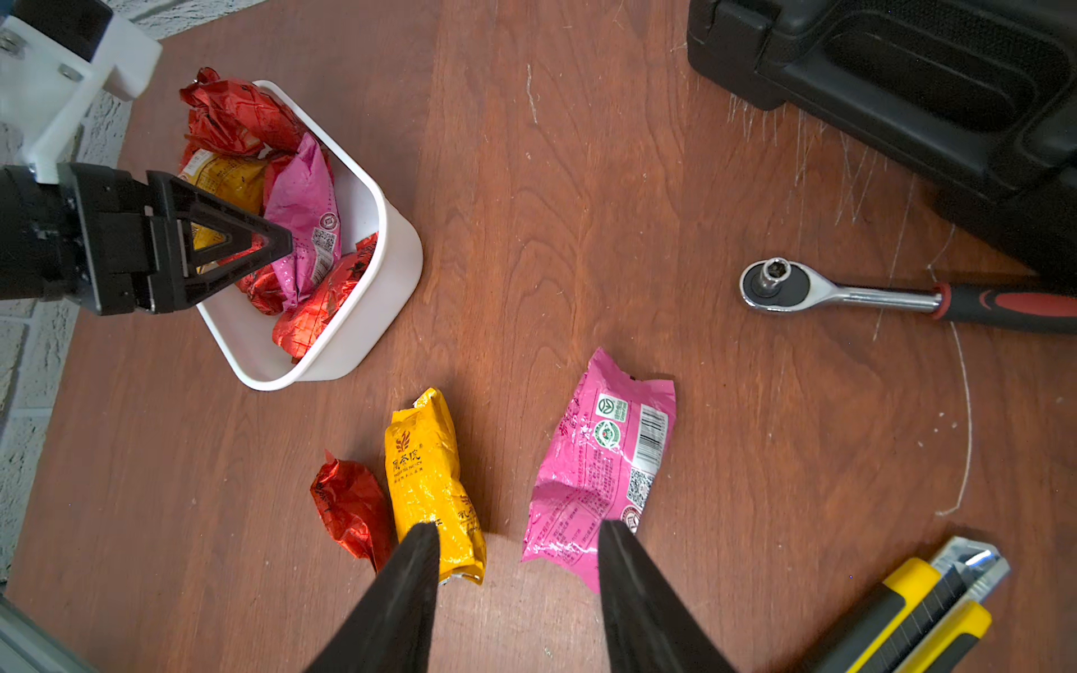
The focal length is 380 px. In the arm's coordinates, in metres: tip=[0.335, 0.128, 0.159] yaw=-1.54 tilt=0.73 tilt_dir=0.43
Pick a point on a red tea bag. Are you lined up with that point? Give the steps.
Red tea bag: pixel (350, 512)
Where the gripper would land, going straight down: (599, 477)
Error right in the picture ≈ -0.157 m
Error up in the picture ≈ -0.026 m
Picture right, in the arm's axes = (cos(yaw), sin(yaw)) = (cos(-1.54), sin(-1.54)) = (0.031, -1.000)
Picture up, in the arm's axes = (-sin(yaw), cos(yaw)) = (1.000, 0.031)
Move = error right × picture right + error up × picture up = -0.157 × (0.031, -1.000) + (-0.026) × (1.000, 0.031) = (-0.031, 0.156) m
Goal = tip + move = (0.335, 0.128) + (-0.031, 0.156) = (0.304, 0.284) m
Length of the move = √((-0.031)² + 0.156²) = 0.159 m
Lined up (within 0.02 m)? 0.159 ≥ 0.02, so no
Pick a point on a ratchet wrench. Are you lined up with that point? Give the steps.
Ratchet wrench: pixel (846, 290)
Where the gripper would land, going straight down: (599, 477)
Error right in the picture ≈ 0.127 m
Error up in the picture ≈ 0.089 m
Picture right, in the arm's axes = (cos(yaw), sin(yaw)) = (cos(-1.54), sin(-1.54)) = (0.031, -1.000)
Picture up, in the arm's axes = (-sin(yaw), cos(yaw)) = (1.000, 0.031)
Move = error right × picture right + error up × picture up = 0.127 × (0.031, -1.000) + 0.089 × (1.000, 0.031) = (0.093, -0.124) m
Goal = tip + move = (0.335, 0.128) + (0.093, -0.124) = (0.428, 0.004) m
Length of the move = √(0.093² + (-0.124)²) = 0.155 m
Lined up (within 0.02 m)? 0.155 ≥ 0.02, so no
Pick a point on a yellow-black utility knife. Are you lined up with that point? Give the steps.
Yellow-black utility knife: pixel (921, 607)
Where the gripper would land, going straight down: (599, 477)
Error right in the picture ≈ 0.137 m
Error up in the picture ≈ -0.045 m
Picture right, in the arm's axes = (cos(yaw), sin(yaw)) = (cos(-1.54), sin(-1.54)) = (0.031, -1.000)
Picture up, in the arm's axes = (-sin(yaw), cos(yaw)) = (1.000, 0.031)
Move = error right × picture right + error up × picture up = 0.137 × (0.031, -1.000) + (-0.045) × (1.000, 0.031) = (-0.041, -0.138) m
Goal = tip + move = (0.335, 0.128) + (-0.041, -0.138) = (0.294, -0.010) m
Length of the move = √((-0.041)² + (-0.138)²) = 0.144 m
Lined up (within 0.02 m)? 0.144 ≥ 0.02, so no
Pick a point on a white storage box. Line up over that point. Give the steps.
White storage box: pixel (396, 257)
Where the gripper would land, going straight down: (599, 477)
Error right in the picture ≈ -0.131 m
Error up in the picture ≈ 0.129 m
Picture right, in the arm's axes = (cos(yaw), sin(yaw)) = (cos(-1.54), sin(-1.54)) = (0.031, -1.000)
Picture up, in the arm's axes = (-sin(yaw), cos(yaw)) = (1.000, 0.031)
Move = error right × picture right + error up × picture up = -0.131 × (0.031, -1.000) + 0.129 × (1.000, 0.031) = (0.125, 0.135) m
Goal = tip + move = (0.335, 0.128) + (0.125, 0.135) = (0.460, 0.263) m
Length of the move = √(0.125² + 0.135²) = 0.184 m
Already lined up (within 0.02 m)? 0.184 ≥ 0.02, so no
